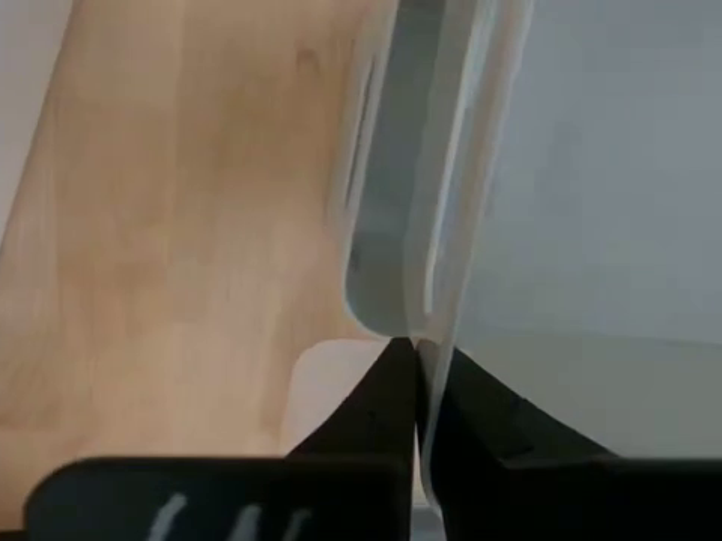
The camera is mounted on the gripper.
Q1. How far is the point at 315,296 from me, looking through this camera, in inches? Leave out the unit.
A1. 9.9

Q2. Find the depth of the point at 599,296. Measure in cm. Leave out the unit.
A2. 21.8

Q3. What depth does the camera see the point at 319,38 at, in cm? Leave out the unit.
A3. 20.9

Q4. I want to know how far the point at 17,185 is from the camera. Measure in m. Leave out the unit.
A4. 0.201

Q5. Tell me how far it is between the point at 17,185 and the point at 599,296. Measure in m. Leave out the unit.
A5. 0.254

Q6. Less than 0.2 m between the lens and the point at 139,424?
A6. nope

